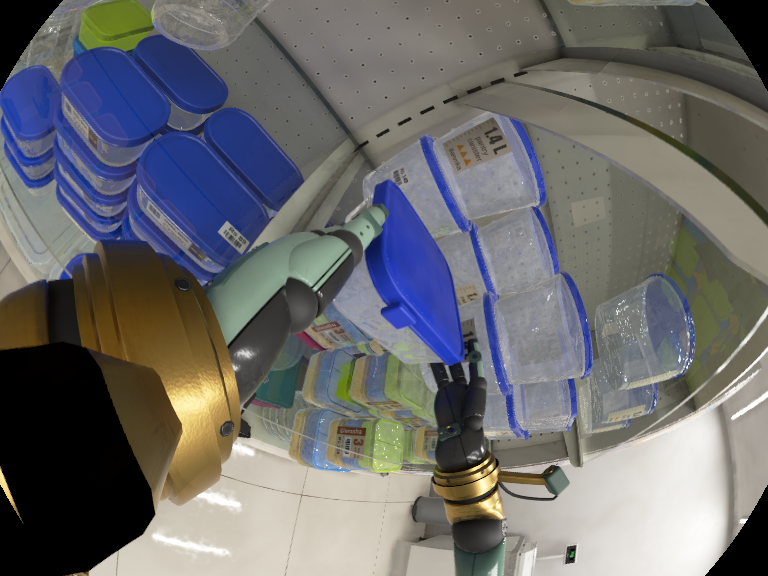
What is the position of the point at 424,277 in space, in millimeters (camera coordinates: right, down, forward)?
(34, -9, 217)

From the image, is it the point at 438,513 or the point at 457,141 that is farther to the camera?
the point at 438,513

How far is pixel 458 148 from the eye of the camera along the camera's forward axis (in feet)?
0.862

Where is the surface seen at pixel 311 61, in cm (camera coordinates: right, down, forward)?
(-11.1, -34.7, 28.0)

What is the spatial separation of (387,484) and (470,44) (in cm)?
204.8

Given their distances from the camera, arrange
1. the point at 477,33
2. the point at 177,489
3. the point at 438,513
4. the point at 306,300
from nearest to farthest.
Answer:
the point at 177,489 < the point at 306,300 < the point at 477,33 < the point at 438,513

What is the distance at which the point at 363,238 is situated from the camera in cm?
11.6

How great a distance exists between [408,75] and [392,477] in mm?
2021

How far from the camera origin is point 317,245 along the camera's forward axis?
9.1 cm

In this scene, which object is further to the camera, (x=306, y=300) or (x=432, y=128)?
(x=432, y=128)

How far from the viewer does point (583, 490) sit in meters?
1.115

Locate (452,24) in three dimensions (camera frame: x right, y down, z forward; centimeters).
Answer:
(9.5, -36.4, 21.7)

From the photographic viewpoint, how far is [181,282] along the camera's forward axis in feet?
0.133

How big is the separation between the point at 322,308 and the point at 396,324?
3.69 inches

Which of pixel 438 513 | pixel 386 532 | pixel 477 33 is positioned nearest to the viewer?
pixel 477 33

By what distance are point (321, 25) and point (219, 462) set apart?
468mm

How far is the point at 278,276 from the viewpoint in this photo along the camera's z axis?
0.073 meters

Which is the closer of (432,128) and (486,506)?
(486,506)

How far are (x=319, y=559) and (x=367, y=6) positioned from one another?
6.175 feet

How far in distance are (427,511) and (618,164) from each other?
2.260 meters

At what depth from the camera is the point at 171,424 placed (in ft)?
0.071

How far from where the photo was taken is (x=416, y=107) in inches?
12.77

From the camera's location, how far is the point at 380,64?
280 mm
